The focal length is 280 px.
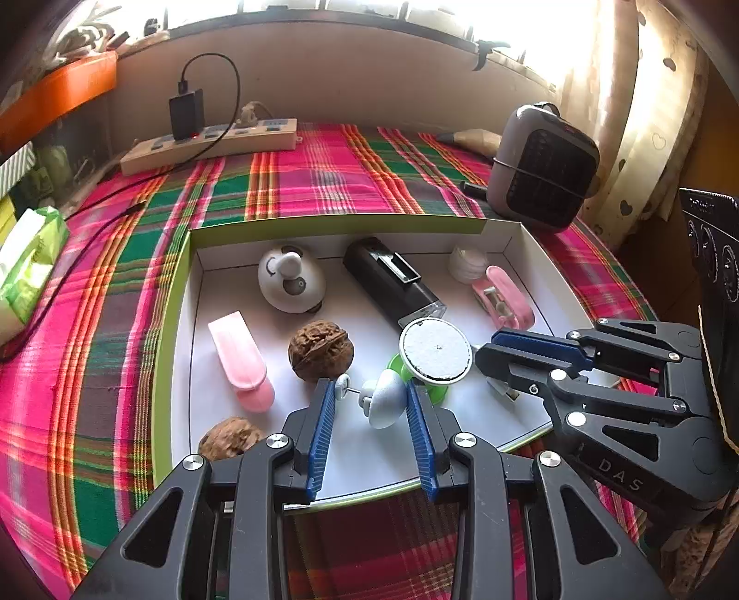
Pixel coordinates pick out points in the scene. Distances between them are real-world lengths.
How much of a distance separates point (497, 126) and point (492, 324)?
544mm

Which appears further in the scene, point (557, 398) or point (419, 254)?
point (419, 254)

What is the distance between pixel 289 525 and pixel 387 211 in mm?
239

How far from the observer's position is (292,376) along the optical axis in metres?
0.136

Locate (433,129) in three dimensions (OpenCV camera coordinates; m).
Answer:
(0.125, -0.362, 0.466)

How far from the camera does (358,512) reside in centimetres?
10.3

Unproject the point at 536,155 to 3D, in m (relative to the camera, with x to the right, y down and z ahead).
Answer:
(0.163, -0.154, 0.211)

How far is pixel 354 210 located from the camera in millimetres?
233

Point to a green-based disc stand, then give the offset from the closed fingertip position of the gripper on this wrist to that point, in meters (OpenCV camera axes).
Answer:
[437, 351], offset (0.029, -0.019, -0.011)

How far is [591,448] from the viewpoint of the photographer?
2.60 inches

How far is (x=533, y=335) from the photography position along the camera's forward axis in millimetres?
133

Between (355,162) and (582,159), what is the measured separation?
259 millimetres

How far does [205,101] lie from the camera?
1.054 ft

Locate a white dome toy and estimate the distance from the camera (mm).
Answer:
(290, 285), 147 mm

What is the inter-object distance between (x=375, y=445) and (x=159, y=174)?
0.375 metres

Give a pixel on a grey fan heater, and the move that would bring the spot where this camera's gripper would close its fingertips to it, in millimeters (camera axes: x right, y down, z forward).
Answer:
(543, 166), offset (173, -181, 86)

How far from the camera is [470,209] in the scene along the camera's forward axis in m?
0.275

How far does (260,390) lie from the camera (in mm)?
118

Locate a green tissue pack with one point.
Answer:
[28,268]

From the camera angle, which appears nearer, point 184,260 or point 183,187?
point 184,260

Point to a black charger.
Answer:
(185, 115)

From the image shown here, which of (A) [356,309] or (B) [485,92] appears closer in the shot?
(A) [356,309]
